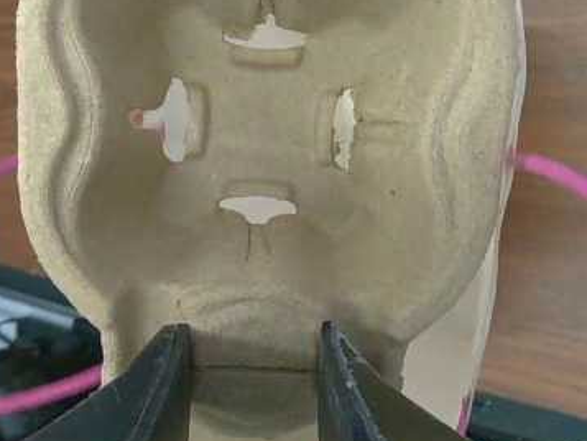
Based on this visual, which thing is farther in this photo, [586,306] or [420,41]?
[586,306]

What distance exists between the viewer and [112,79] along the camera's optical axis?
5.64 inches

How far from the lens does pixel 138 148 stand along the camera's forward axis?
0.512 ft

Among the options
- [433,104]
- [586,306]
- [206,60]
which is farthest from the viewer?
[586,306]

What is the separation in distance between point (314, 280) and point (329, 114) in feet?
0.155

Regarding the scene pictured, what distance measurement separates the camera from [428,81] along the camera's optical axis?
0.484ft

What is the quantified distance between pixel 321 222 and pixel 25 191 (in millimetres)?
77

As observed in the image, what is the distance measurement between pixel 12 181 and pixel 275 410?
55.1 centimetres

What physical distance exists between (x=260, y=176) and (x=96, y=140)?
50 mm

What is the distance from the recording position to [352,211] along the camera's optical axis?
0.175 metres

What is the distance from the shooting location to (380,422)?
0.315ft

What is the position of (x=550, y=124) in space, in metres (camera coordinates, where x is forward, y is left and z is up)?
(0.414, -0.159, 0.059)

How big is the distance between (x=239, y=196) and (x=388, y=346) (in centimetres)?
5.7

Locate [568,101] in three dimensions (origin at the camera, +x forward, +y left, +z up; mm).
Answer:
(408, -168, 72)

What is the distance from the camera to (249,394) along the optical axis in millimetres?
147

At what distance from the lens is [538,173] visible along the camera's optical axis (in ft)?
1.359

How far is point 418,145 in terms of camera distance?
14.6cm

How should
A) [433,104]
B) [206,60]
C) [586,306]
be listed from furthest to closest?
1. [586,306]
2. [206,60]
3. [433,104]

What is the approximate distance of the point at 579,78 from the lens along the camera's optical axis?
0.404m

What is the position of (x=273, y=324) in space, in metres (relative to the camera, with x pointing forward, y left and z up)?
(0.146, 0.005, -0.024)

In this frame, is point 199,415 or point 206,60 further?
point 206,60

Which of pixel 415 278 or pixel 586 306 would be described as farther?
pixel 586 306

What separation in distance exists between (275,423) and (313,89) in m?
0.086
